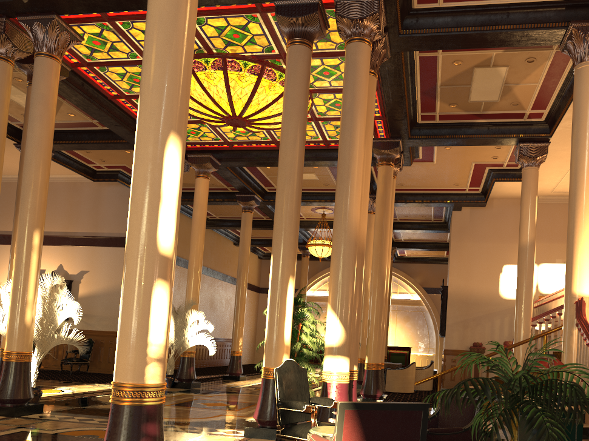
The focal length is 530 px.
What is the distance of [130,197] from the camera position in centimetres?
394

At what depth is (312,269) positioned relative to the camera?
29.6m

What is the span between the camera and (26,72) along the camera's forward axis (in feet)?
32.5

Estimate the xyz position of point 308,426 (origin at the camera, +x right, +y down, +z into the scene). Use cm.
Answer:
(15, 199, 489)

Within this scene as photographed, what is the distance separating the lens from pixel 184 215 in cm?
2132

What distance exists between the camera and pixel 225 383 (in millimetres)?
14927

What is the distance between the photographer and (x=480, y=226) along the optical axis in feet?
55.7

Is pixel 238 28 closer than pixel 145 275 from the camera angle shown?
No

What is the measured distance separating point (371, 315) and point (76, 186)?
38.1 feet

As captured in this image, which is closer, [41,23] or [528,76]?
[41,23]

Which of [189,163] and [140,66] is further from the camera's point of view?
[189,163]

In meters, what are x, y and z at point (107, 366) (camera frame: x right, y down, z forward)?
(-5.80, 4.56, 16.51)

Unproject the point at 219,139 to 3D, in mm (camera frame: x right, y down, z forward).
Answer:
(-1847, -1935, 13805)

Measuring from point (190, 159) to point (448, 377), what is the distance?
10181 millimetres

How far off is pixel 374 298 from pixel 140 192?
27.1 feet

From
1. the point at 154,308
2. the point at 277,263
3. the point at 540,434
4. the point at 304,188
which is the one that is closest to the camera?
the point at 540,434

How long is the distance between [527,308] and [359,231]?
534cm

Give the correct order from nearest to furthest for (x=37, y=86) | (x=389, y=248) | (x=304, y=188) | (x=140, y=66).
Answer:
(x=37, y=86) → (x=140, y=66) → (x=389, y=248) → (x=304, y=188)

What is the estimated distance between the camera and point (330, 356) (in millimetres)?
6625

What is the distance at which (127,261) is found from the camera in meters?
3.79

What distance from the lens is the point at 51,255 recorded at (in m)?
17.9

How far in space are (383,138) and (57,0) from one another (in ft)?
21.4

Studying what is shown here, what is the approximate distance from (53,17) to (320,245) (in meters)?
11.8
